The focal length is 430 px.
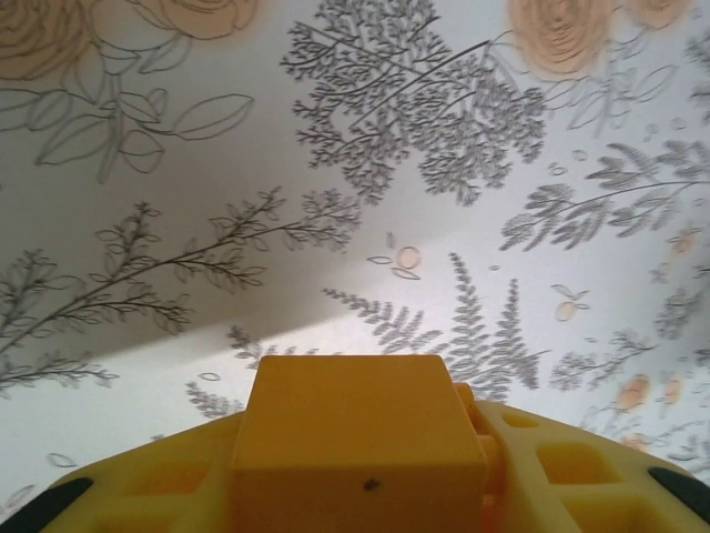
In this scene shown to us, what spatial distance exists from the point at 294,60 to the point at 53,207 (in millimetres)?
67

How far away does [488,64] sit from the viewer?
12.8cm

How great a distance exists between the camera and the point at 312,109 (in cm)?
11.4

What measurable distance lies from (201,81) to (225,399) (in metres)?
0.086

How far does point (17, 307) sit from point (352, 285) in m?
0.085

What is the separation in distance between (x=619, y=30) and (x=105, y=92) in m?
0.155

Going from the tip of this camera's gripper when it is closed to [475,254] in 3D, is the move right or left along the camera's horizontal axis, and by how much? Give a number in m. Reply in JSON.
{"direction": "right", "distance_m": 0.037}

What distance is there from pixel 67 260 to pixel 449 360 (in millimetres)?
118

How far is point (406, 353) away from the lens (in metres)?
0.144

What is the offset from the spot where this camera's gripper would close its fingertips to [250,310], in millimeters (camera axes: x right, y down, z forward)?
(-32, -22, 28)

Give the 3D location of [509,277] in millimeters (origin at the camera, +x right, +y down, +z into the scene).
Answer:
(53, 3, 151)

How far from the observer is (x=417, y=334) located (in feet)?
0.472

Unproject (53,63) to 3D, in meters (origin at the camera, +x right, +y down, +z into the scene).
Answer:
(-0.066, -0.044, 0.093)

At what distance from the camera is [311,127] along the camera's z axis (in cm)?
11.5

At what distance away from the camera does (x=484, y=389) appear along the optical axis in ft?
0.527

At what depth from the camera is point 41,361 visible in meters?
0.106

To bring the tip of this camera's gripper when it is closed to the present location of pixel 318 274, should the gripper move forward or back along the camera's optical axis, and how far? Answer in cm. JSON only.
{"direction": "forward", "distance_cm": 3.3}

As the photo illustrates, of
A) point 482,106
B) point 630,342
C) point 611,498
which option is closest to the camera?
point 611,498

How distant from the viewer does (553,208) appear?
0.494 feet

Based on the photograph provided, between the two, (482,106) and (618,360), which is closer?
(482,106)

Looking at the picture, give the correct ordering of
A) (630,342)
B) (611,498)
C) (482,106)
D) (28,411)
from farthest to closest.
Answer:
(630,342) > (482,106) > (28,411) > (611,498)

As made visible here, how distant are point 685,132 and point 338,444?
0.179m

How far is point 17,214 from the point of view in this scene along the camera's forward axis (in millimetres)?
97

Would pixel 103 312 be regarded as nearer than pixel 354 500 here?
No

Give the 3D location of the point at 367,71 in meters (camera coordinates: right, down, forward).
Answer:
(0.002, -0.053, 0.116)

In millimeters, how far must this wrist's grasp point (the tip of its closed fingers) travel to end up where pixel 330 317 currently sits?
43

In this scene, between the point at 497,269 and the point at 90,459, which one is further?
the point at 497,269
